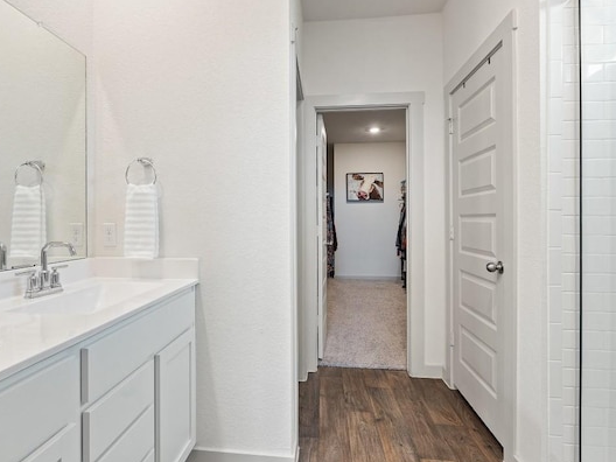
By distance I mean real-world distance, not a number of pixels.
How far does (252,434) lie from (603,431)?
1412mm

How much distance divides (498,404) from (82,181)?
2304mm

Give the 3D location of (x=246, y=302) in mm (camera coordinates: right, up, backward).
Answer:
(-284, -331, -1674)

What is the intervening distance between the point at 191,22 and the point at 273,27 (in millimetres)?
388

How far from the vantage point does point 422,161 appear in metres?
2.80

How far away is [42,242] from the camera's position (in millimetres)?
1440

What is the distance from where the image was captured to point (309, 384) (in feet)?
8.59

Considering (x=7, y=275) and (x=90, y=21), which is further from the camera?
(x=90, y=21)

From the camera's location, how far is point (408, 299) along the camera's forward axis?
112 inches

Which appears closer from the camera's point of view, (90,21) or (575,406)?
(575,406)

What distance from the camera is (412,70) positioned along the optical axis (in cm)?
283

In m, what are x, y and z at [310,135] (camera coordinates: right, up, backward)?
(0.02, 0.73, -2.83)

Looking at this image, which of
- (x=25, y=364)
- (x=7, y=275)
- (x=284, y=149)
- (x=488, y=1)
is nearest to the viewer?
(x=25, y=364)

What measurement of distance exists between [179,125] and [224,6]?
0.58 meters

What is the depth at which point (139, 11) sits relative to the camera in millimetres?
1719

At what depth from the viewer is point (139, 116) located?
5.65 ft

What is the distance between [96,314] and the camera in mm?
1008

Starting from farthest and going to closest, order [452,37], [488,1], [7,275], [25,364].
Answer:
[452,37], [488,1], [7,275], [25,364]

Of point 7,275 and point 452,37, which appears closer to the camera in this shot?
point 7,275

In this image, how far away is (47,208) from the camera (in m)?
1.47

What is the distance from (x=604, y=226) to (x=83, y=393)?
1.84 metres

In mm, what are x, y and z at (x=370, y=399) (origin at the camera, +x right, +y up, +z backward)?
(406, -1109, -2420)

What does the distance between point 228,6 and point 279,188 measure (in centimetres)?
87
